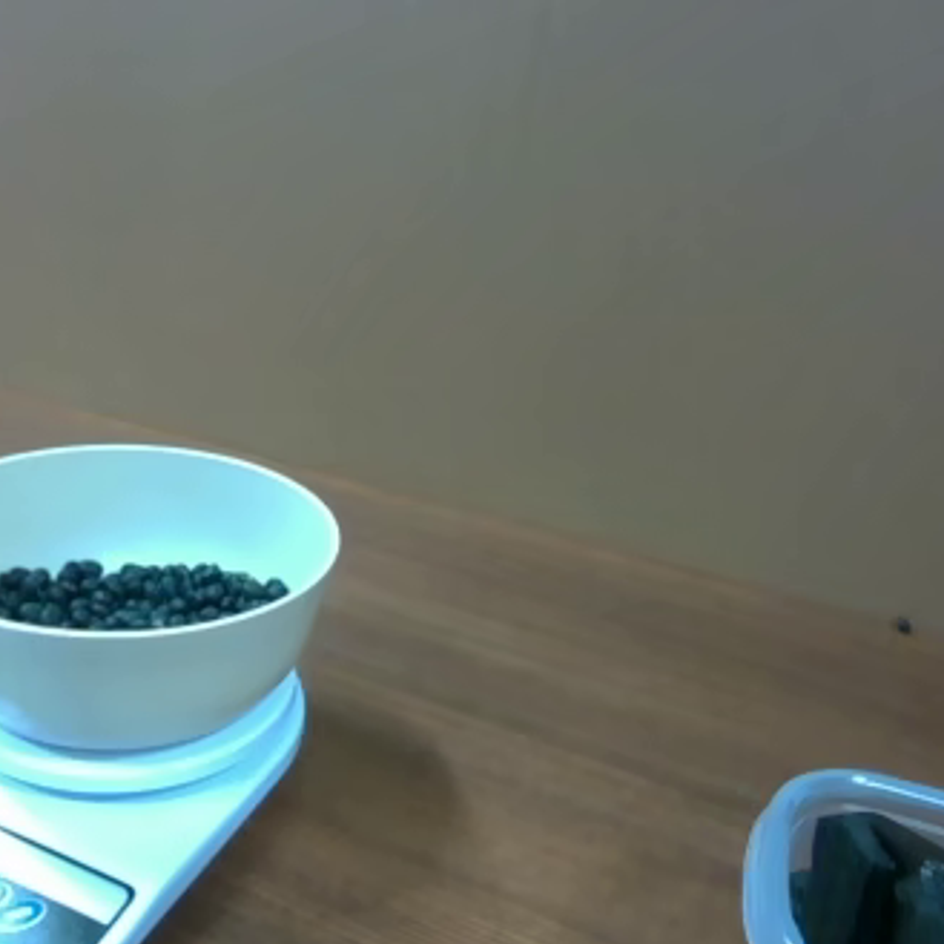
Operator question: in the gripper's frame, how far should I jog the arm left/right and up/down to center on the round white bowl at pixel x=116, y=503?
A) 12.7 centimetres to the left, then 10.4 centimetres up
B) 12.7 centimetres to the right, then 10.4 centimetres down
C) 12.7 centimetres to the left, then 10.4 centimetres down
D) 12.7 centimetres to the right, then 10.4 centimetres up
C
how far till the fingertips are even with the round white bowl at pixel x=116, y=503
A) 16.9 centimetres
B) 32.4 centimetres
B
